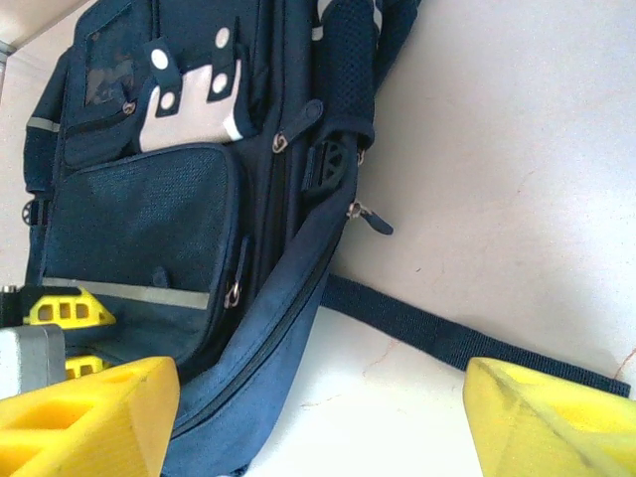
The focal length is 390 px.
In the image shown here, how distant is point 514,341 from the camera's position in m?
0.21

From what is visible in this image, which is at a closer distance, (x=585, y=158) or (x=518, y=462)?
(x=518, y=462)

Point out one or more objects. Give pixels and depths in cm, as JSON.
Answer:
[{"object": "loose strap", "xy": [446, 333], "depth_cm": 22.9}]

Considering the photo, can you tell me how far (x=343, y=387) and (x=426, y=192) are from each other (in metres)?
0.14

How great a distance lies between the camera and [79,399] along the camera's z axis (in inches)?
2.81

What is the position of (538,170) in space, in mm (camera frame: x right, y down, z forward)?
(125, -38, 218)

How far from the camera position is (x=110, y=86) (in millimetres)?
354

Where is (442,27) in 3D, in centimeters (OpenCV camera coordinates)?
(8.6, -14.3, 26.2)

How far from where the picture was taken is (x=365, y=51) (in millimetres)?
219

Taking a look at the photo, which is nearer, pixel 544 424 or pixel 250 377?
pixel 544 424

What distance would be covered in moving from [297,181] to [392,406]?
150 millimetres

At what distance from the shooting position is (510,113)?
23.1cm

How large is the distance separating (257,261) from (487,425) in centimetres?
15.9

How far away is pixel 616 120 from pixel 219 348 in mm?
247

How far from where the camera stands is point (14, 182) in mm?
591

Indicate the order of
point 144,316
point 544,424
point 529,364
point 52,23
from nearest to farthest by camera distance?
point 544,424 → point 529,364 → point 144,316 → point 52,23

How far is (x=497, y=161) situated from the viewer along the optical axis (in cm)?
23.0

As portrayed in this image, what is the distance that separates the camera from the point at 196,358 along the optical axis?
21.6 centimetres
